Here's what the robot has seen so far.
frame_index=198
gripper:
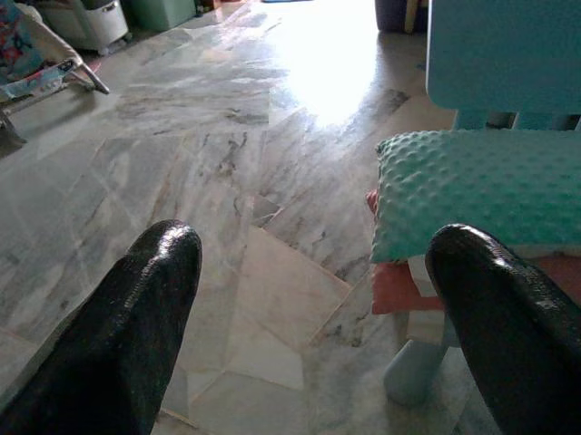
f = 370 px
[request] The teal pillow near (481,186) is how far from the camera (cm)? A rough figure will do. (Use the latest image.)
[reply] 47
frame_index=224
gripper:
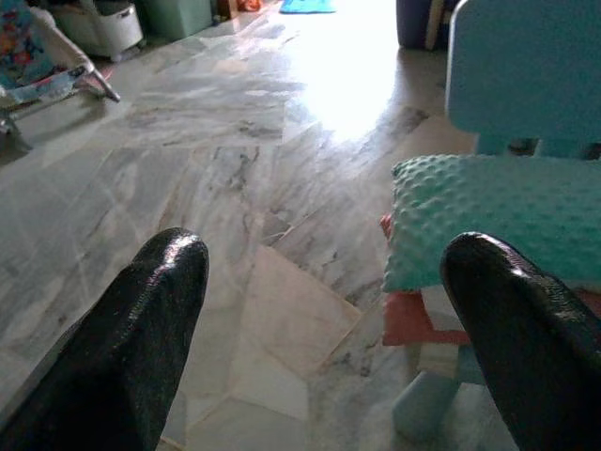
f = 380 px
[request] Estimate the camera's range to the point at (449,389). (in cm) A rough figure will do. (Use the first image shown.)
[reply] 76
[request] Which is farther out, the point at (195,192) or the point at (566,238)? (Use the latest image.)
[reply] point at (195,192)
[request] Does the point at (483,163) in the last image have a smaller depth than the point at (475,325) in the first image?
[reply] no
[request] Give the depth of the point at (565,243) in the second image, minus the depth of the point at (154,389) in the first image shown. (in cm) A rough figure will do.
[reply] 37
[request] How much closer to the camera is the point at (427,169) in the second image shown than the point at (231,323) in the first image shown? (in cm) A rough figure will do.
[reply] 33
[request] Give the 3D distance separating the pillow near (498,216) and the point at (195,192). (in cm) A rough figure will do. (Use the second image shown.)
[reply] 99
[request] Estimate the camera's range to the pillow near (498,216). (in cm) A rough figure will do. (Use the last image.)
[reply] 47
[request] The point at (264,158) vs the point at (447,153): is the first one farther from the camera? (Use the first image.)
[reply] yes
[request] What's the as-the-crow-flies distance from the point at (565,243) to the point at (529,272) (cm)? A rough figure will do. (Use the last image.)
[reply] 45
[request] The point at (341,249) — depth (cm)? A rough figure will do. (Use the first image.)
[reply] 101
